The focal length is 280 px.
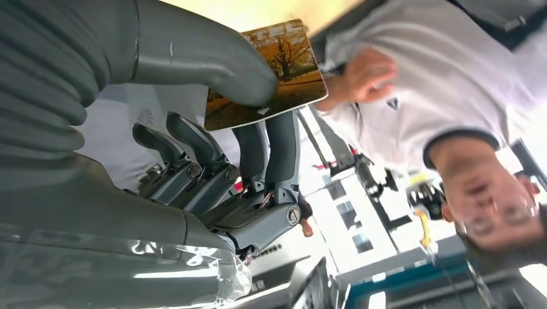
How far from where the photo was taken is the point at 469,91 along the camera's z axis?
609 mm

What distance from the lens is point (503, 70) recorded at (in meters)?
0.591

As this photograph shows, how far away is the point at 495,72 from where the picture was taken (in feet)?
1.944

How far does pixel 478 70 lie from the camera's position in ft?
1.961

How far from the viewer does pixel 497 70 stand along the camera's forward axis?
1.942 ft

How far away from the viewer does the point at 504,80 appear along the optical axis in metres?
0.591

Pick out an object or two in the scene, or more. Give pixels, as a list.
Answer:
- card [294,69]
